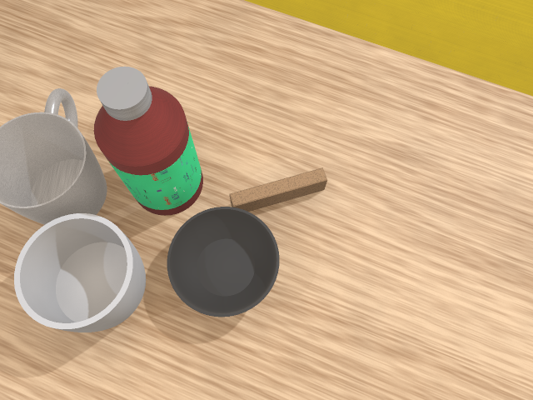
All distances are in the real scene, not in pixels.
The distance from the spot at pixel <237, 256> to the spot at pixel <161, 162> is 111 mm.
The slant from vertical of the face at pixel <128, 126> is 32°.
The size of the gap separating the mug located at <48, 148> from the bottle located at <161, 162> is 16 mm.
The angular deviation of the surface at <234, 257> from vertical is 90°.
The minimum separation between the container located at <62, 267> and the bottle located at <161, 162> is 30 mm.
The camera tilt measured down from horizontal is 69°.
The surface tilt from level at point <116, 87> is 0°.
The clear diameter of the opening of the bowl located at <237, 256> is 81 mm.
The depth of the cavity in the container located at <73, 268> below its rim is 53 mm.
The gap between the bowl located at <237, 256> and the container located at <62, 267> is 20 mm.
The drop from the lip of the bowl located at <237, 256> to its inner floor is 26 mm.
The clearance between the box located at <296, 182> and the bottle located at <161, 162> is 28 mm.
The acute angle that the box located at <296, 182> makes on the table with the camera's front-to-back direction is 72°.
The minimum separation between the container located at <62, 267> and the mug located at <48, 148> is 7 mm.
